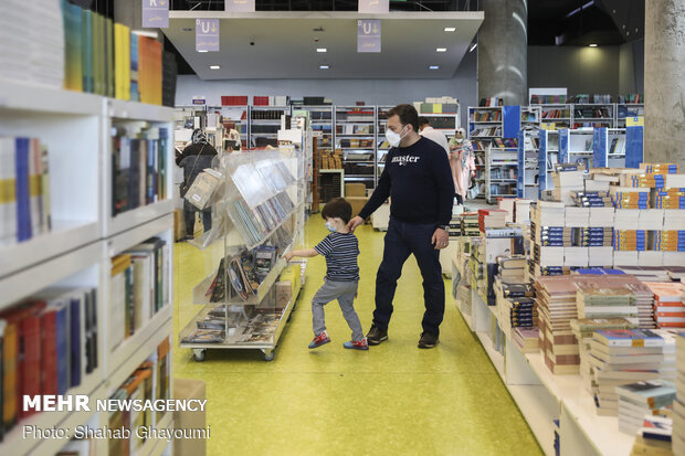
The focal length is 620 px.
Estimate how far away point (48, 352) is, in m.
1.324
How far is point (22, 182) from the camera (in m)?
1.230
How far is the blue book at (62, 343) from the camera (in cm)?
137.4
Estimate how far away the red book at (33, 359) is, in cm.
126.2
